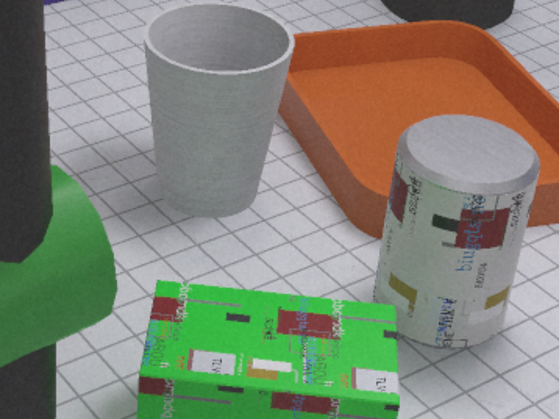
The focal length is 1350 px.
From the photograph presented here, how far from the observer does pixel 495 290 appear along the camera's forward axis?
733mm

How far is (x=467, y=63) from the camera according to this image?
40.02 inches

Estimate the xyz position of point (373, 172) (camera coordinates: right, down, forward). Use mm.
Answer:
(61, -24, 884)

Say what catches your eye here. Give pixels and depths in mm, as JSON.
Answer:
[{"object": "cup", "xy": [214, 107], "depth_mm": 773}, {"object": "can", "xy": [455, 229], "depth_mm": 702}]

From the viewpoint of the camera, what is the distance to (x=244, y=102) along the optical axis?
77.5 centimetres

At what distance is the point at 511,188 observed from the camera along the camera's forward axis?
694mm

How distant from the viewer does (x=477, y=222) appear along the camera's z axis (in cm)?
69.9

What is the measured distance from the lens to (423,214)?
706 millimetres

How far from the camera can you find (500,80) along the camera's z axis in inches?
38.67

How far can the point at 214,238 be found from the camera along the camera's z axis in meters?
0.815
